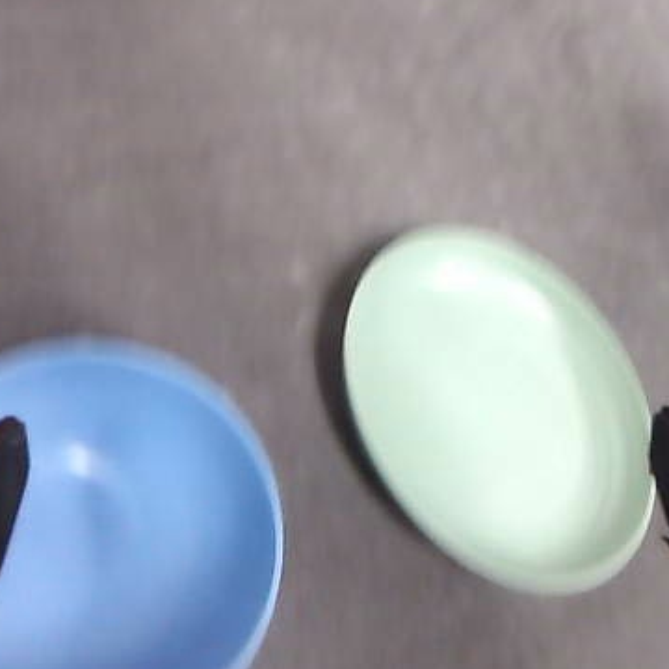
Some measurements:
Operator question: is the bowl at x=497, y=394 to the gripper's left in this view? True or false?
false
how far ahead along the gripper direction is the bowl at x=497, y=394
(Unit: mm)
Around 304 mm forward.
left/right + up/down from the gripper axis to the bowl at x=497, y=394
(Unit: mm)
Move the gripper 85 mm right and 178 mm down.
